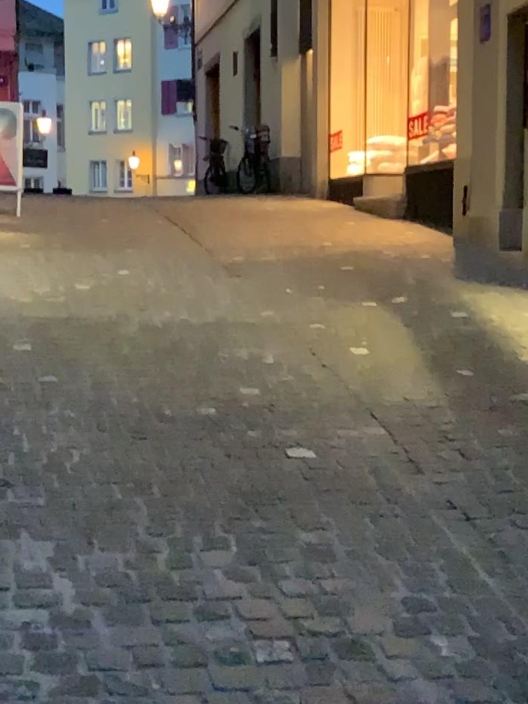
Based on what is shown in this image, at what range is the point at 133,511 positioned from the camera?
3.58m

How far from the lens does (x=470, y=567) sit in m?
3.32

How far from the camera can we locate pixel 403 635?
9.52ft

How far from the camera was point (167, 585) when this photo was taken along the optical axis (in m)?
3.10

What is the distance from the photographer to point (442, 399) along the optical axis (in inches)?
195

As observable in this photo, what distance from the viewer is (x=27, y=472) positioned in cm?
388

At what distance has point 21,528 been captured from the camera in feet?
11.2

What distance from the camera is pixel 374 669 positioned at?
8.95ft
